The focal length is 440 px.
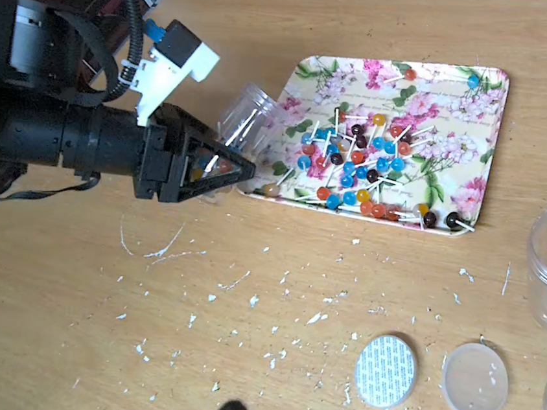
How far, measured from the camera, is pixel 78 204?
0.689 metres

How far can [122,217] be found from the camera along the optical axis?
637mm

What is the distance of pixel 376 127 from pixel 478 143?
126mm

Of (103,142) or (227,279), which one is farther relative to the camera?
(227,279)

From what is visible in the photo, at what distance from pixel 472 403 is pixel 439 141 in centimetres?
25.3

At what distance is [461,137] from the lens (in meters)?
0.447

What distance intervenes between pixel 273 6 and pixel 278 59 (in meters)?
0.119

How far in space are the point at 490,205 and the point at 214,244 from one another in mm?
313

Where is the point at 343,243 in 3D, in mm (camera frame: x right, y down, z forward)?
(76, 38, 465)

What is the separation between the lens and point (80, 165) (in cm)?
44.0

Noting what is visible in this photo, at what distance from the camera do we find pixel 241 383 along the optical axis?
1.472ft

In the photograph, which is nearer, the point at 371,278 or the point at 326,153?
the point at 371,278

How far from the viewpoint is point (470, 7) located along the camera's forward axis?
536 millimetres

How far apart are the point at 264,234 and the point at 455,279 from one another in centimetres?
22.2

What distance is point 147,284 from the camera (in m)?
0.563

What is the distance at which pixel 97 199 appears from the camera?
0.676 meters

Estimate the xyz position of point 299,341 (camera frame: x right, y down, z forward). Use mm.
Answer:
(30, 121, 439)

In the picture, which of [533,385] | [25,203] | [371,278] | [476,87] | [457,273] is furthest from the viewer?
[25,203]

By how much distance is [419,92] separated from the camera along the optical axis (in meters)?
0.504

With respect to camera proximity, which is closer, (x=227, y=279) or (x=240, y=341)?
(x=240, y=341)

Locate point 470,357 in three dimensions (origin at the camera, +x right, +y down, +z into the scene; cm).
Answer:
(16.7, 12.3, 35.0)

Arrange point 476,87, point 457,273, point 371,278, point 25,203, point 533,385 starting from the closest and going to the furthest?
point 533,385, point 457,273, point 371,278, point 476,87, point 25,203

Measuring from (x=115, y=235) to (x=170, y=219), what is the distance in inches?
2.90
